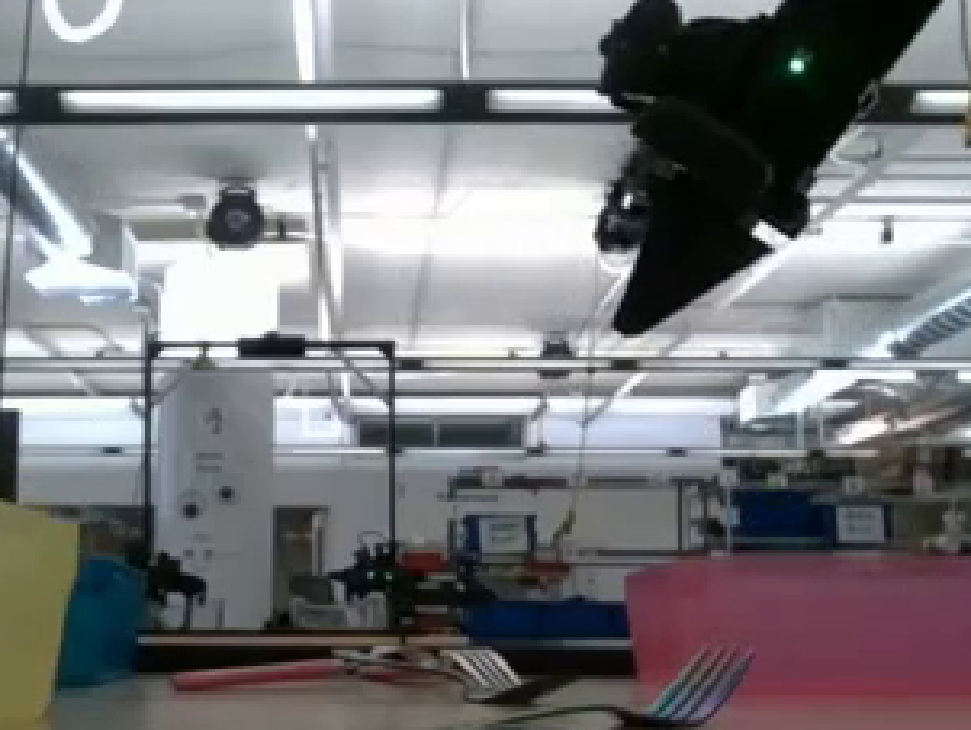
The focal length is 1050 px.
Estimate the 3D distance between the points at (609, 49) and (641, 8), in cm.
2.2
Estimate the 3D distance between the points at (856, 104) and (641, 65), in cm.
9.4
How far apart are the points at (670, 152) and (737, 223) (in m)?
0.058
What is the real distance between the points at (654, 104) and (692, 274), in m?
0.093
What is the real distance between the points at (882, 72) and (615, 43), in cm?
11.4
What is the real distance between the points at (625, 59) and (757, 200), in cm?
10.5
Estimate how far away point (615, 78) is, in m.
0.487
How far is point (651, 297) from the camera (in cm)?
49.9
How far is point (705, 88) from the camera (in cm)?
46.5
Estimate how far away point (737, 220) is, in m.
0.454
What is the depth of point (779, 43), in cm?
45.2
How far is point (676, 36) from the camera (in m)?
0.456
